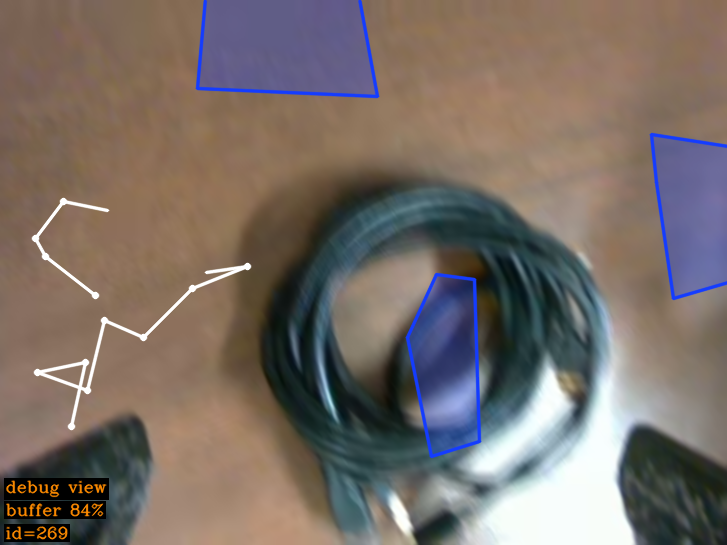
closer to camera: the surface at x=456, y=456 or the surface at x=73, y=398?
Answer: the surface at x=73, y=398
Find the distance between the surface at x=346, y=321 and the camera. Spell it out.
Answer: twenty-one centimetres
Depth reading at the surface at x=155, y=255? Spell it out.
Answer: nineteen centimetres
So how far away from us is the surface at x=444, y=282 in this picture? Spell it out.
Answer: twenty-two centimetres
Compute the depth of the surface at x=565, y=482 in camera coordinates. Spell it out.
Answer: twenty-four centimetres
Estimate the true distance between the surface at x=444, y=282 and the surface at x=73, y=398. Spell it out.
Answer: fifteen centimetres
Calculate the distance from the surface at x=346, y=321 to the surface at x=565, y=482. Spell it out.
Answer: fourteen centimetres
